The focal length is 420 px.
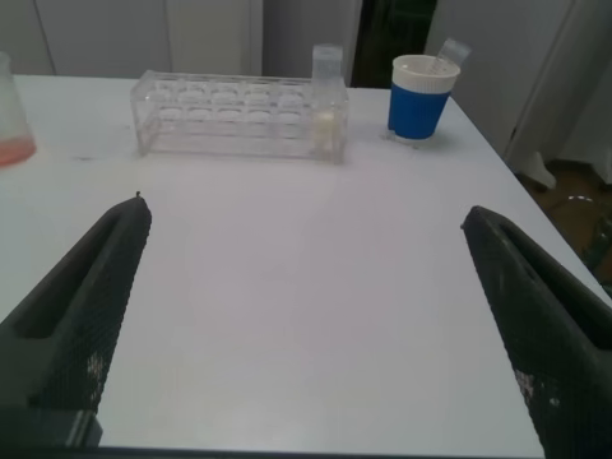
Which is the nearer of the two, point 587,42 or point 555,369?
point 555,369

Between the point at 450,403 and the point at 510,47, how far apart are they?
1.514m

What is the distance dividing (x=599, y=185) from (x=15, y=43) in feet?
7.608

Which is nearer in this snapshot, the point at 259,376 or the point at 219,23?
the point at 259,376

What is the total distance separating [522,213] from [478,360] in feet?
0.661

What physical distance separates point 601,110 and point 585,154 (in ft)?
0.681

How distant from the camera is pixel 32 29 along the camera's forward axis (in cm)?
123.4

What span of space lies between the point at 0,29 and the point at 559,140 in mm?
2136

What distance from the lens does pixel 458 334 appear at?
0.311m

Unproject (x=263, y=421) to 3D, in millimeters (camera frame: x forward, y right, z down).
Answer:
(248, -26, 116)

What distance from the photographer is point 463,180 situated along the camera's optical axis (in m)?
0.478

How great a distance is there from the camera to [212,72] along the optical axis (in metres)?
1.190

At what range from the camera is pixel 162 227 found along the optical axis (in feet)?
1.229

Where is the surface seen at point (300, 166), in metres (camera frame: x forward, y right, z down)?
(0.473, -0.007, -0.072)

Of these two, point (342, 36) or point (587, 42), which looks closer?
point (342, 36)

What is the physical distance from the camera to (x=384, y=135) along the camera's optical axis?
1.801ft

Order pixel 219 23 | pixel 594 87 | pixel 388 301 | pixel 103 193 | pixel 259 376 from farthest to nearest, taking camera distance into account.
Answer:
pixel 594 87 → pixel 219 23 → pixel 103 193 → pixel 388 301 → pixel 259 376

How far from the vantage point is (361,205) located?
0.424 meters

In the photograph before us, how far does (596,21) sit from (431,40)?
1.748ft

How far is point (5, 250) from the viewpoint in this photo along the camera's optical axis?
0.334 meters

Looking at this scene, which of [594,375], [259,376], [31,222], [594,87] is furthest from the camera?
[594,87]

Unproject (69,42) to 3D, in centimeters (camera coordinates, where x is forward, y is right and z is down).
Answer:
(127.3, -76.3, -60.3)

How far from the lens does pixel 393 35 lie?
2757mm
